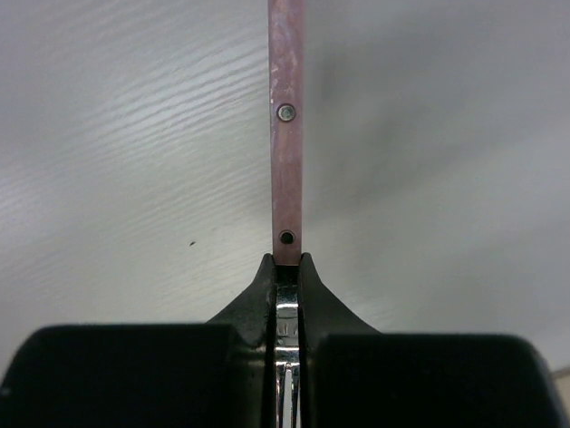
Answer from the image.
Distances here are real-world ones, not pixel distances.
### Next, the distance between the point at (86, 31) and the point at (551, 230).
Just about 25.4 cm.

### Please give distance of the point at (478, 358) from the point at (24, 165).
Approximately 21.1 cm.

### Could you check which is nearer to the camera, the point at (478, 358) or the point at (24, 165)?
The nearer one is the point at (478, 358).

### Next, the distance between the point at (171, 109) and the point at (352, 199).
roughly 10.0 cm

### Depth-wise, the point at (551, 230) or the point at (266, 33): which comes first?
The point at (266, 33) is closer.

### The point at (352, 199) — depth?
I'd estimate 18.4 cm.

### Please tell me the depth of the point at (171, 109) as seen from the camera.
Around 16.9 cm.

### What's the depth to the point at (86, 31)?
Roughly 15.9 cm.

